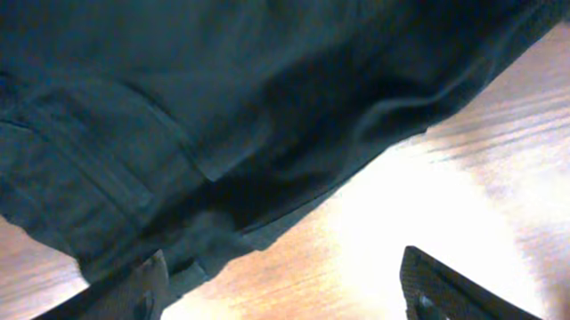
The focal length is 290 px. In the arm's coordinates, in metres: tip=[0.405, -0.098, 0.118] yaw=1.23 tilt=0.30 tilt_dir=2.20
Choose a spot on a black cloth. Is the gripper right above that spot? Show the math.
Black cloth: pixel (197, 111)
Where the gripper would land: (256, 173)
Error right in the picture ≈ -0.040 m
Error up in the picture ≈ 0.044 m
Picture right, in the arm's axes = (cos(yaw), sin(yaw)) = (cos(1.23), sin(1.23)) = (0.334, 0.942)
Picture up, in the arm's axes = (-sin(yaw), cos(yaw)) = (-0.942, 0.334)
Move = error right × picture right + error up × picture up = -0.040 × (0.334, 0.942) + 0.044 × (-0.942, 0.334) = (-0.055, -0.023) m
Target = tip + move = (0.405, -0.098) + (-0.055, -0.023) = (0.350, -0.121) m
Length of the move = √((-0.055)² + (-0.023)²) = 0.060 m
Lined up (within 0.02 m)? 0.060 ≥ 0.02, so no
